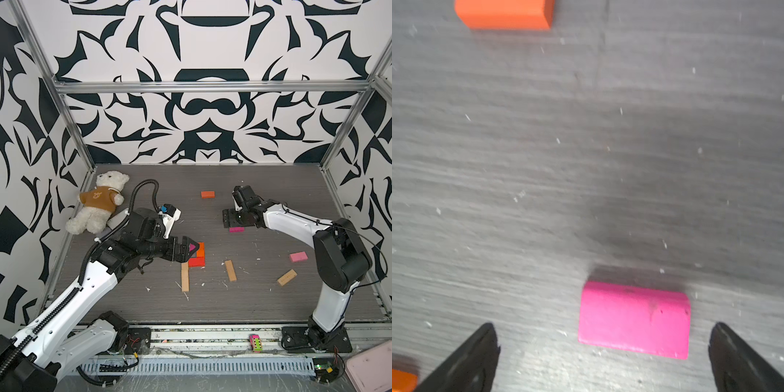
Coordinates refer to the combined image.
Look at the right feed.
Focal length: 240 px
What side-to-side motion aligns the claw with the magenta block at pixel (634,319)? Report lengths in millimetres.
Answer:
Right by 13 millimetres
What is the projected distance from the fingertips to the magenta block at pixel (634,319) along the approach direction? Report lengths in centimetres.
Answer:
2.7 centimetres
